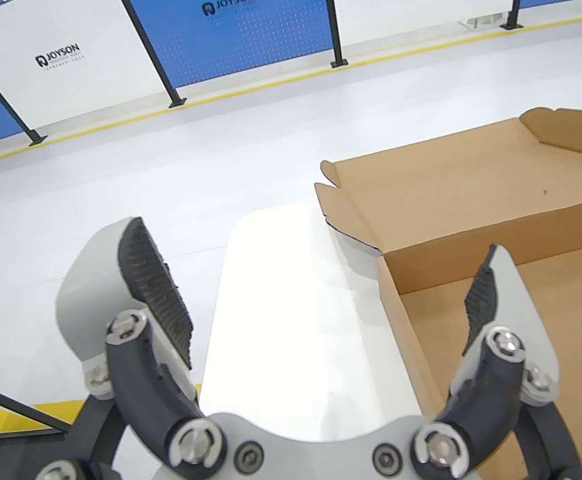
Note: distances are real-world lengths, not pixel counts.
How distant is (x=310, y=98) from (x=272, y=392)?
229.6cm

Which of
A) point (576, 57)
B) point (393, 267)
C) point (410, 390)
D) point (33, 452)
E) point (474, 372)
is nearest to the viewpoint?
point (474, 372)

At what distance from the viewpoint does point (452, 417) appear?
6.8cm

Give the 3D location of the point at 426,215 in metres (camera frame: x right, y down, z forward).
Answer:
(0.137, -0.025, 0.321)

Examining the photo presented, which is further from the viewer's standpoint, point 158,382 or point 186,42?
point 186,42

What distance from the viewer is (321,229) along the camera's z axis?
424 millimetres

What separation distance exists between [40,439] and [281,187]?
1.275 meters

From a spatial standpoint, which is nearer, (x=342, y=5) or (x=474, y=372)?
(x=474, y=372)

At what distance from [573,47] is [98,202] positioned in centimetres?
325.5

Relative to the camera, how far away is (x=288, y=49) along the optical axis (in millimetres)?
2638

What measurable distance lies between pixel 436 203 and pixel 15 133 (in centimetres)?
371.2

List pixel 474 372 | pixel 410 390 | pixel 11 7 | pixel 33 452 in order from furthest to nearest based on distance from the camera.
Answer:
1. pixel 11 7
2. pixel 33 452
3. pixel 410 390
4. pixel 474 372

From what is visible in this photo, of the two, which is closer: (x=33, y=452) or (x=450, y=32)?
(x=33, y=452)

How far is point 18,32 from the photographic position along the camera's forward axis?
2389 millimetres

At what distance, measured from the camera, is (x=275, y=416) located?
0.276 m

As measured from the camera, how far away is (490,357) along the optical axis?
77 millimetres

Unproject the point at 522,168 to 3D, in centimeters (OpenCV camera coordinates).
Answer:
(27.5, -8.5, 36.4)

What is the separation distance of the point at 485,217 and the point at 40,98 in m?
3.536

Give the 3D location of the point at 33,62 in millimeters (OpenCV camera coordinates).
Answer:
(-2039, -1395, 2545)

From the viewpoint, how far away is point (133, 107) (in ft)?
9.423

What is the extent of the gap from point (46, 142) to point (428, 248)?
3.409 meters

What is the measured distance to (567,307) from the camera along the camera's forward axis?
277mm

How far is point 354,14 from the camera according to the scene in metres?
2.431
